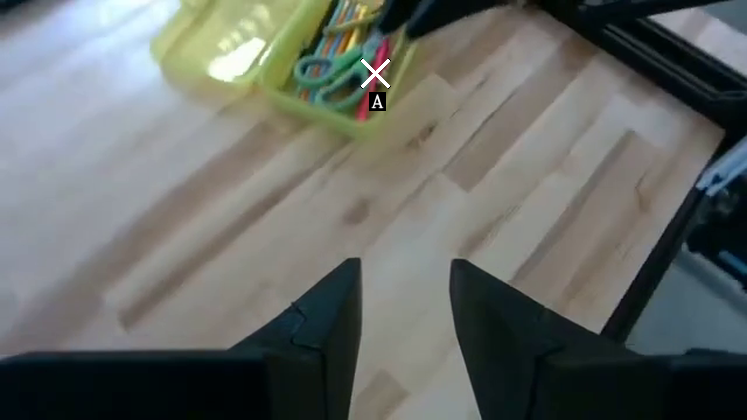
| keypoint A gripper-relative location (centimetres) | 1.3 to the left, 5.8 up, 36.8 forward |
